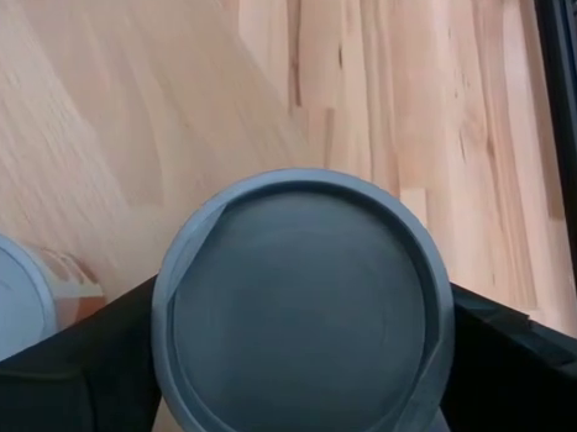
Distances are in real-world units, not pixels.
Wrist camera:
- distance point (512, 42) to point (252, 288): 42.5 centimetres
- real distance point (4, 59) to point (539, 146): 42.1 centimetres
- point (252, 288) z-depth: 9.4 centimetres
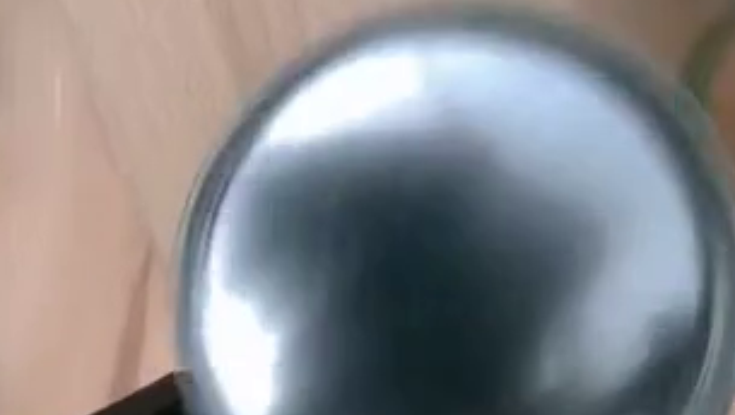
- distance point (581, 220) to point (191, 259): 4.6 centimetres
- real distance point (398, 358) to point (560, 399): 2.0 centimetres
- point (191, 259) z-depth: 9.4 centimetres
